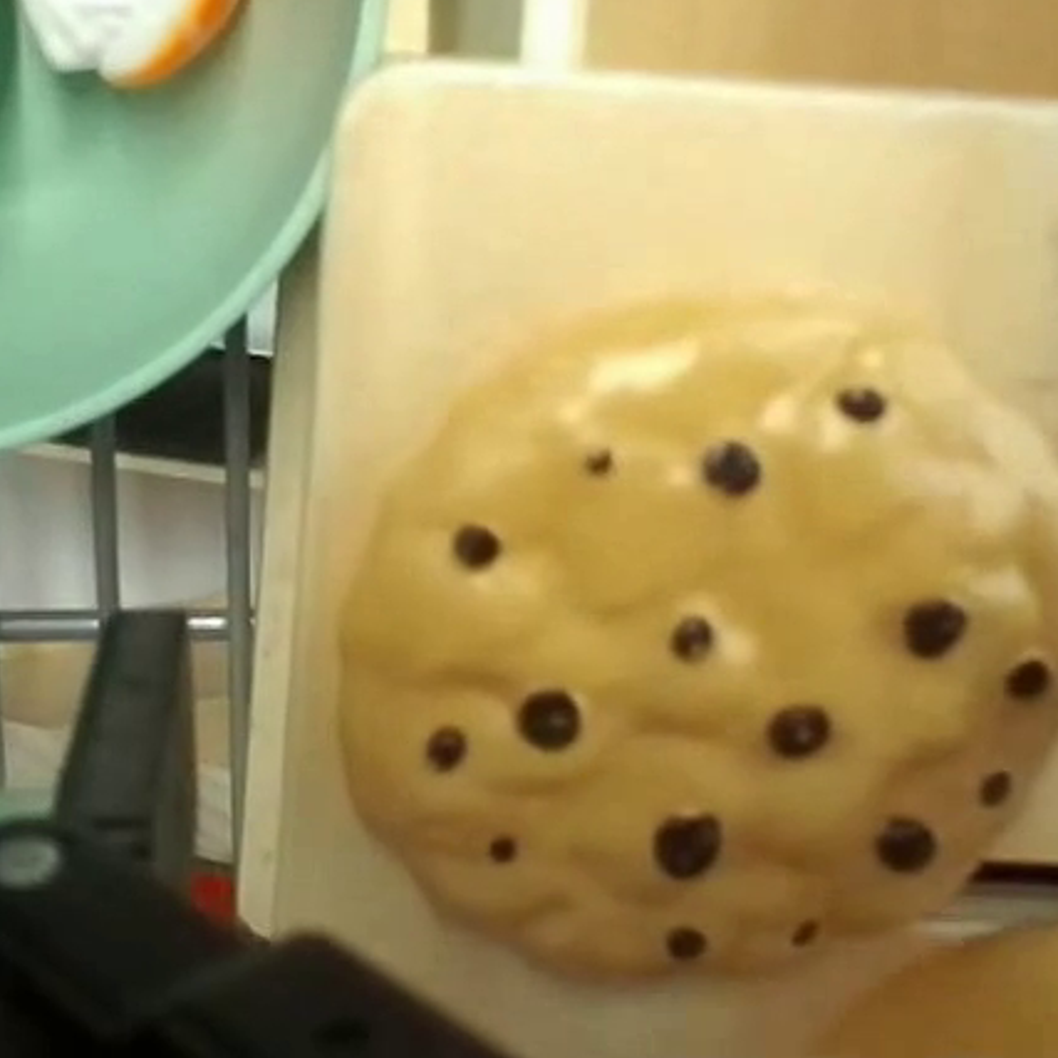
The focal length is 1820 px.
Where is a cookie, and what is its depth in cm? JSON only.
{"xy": [704, 625], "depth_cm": 15.4}
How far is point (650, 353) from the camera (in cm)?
15.3
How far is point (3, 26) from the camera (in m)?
0.239
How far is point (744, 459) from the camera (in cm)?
15.2
